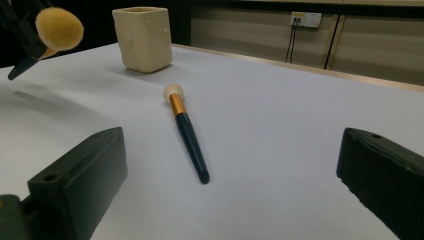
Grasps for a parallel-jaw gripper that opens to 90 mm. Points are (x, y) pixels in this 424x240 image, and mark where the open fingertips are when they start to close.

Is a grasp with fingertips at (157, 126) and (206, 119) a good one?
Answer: Yes

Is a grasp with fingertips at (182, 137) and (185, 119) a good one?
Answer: No

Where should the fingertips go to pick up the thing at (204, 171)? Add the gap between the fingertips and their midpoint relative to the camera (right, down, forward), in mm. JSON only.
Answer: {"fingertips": [[168, 131], [199, 124]], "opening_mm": 37, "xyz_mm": [-32, 10, 253]}

